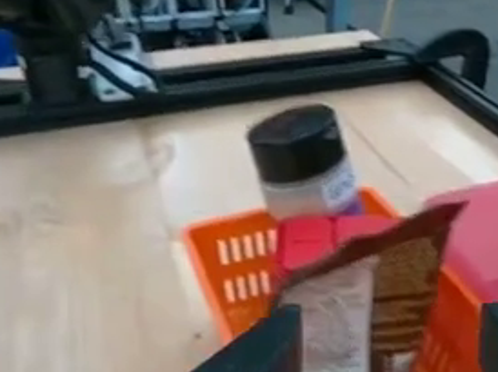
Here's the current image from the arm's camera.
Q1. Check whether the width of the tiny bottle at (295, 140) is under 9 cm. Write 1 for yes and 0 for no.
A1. 1

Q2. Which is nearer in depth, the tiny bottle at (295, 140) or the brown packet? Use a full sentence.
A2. Of the tiny bottle at (295, 140) and the brown packet, nearest the camera position is the brown packet.

